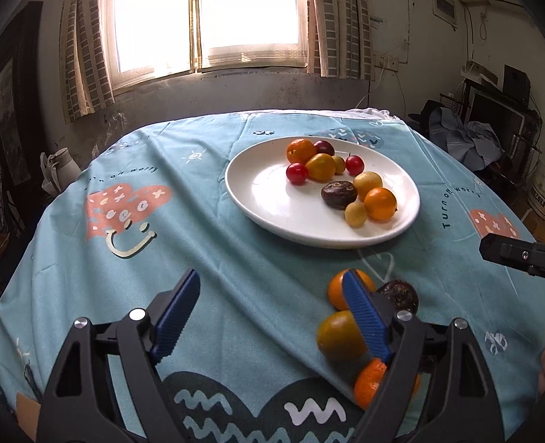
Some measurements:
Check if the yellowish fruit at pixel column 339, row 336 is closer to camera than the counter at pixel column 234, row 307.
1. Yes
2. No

1.

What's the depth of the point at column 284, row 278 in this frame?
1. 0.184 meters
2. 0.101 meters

1.

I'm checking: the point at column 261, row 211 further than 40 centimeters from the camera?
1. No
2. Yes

1.

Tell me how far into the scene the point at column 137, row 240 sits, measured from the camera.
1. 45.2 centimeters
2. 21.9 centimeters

2.

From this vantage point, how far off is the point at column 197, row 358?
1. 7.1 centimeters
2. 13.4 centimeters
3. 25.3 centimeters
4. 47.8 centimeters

2.

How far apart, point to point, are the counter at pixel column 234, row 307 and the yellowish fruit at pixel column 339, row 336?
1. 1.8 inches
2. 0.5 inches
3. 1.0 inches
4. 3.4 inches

4.

